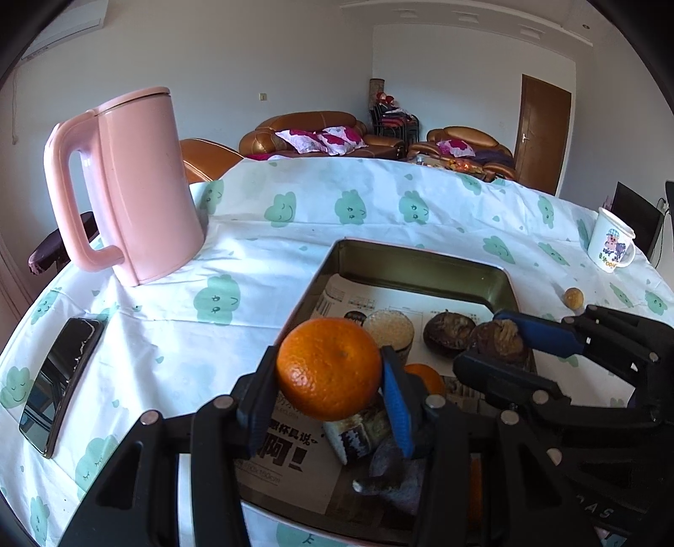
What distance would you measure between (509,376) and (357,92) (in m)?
4.488

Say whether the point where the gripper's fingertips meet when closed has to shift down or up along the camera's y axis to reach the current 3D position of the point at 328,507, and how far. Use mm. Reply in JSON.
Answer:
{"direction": "down", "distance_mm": 79}

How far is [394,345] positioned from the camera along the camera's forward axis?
0.147 m

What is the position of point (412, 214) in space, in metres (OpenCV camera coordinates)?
(0.116, -0.104, 0.341)

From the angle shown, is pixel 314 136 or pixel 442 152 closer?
pixel 314 136

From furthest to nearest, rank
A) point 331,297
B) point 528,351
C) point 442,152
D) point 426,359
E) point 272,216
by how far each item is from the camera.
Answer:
point 442,152 → point 272,216 → point 331,297 → point 426,359 → point 528,351

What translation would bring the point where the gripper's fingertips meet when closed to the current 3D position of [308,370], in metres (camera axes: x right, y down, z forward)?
(-0.008, -0.004, -0.038)

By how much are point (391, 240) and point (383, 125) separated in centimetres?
402.4

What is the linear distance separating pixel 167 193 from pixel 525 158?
4.585 metres

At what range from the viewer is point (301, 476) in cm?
11.0

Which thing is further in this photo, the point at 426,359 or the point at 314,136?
the point at 314,136

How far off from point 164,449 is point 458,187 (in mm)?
437

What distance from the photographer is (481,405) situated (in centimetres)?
13.6

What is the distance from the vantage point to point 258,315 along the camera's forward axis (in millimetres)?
205

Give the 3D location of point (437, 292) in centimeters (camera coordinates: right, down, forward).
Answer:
(9.8, 0.4, 22.1)

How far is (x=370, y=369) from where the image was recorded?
0.097m

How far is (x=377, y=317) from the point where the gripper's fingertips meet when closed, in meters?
0.048

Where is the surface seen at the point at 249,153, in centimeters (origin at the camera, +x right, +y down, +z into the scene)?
(-78.4, -130.4, 217.3)

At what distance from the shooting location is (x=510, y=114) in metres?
2.538

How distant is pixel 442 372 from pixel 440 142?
372.9cm

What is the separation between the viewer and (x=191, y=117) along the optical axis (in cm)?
168.3

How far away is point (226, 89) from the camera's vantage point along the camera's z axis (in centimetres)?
178.6

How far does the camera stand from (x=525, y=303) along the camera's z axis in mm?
209

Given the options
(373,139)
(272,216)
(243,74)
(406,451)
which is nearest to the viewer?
(406,451)

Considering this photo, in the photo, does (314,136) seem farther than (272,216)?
Yes

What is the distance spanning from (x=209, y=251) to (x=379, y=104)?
4.243 m

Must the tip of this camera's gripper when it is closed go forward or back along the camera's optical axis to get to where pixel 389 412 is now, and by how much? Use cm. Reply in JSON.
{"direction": "back", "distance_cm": 4.0}
